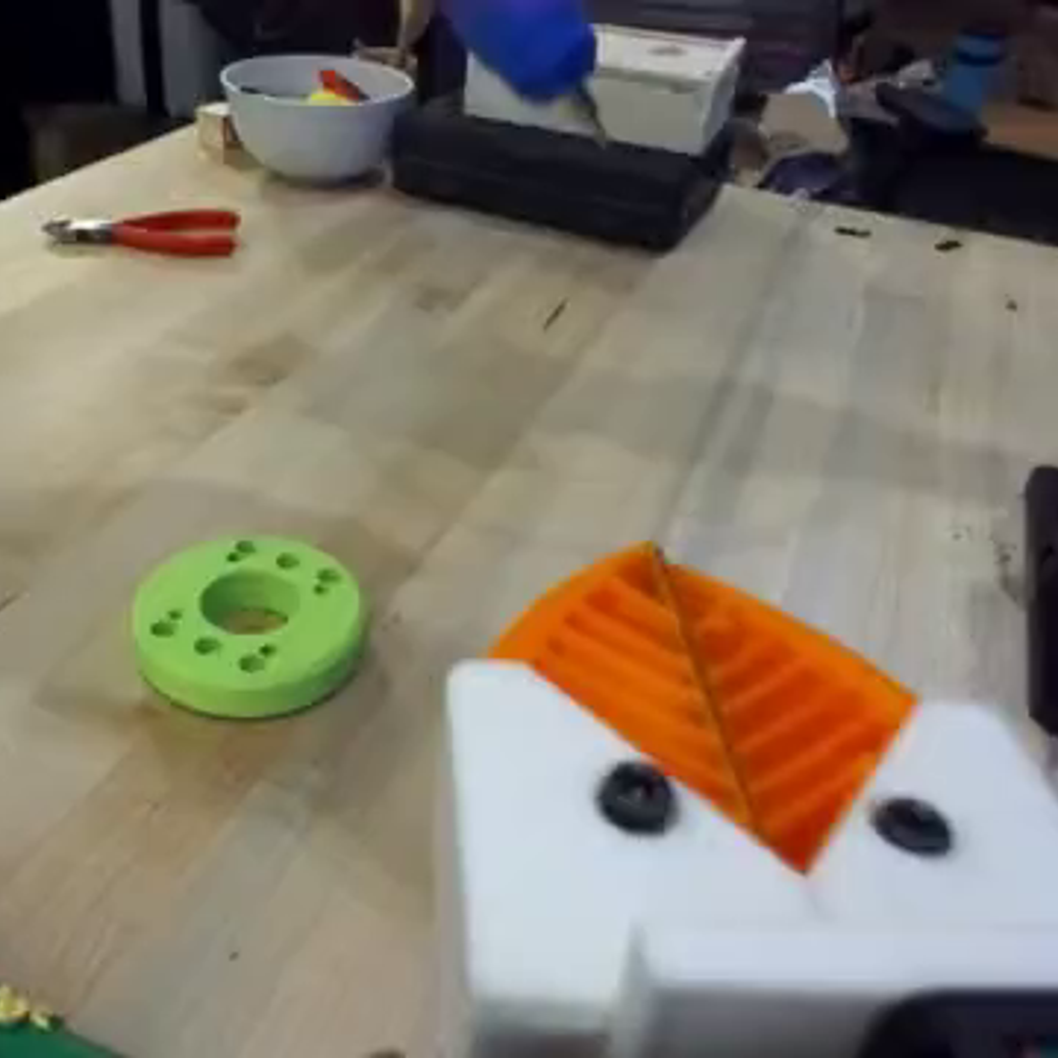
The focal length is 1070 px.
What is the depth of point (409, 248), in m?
0.765
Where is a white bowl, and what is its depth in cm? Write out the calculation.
Pixel: (318, 110)
Opposite edges: (230, 119), (395, 119)
Apparent span = 395 - 230 = 165 px
Physical span ≈ 12.8 cm
Depth = focal length · physical span / apparent span = 1070 · 12.8 / 165 = 83.0 cm
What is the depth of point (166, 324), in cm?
64.5
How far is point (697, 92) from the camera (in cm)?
75.1
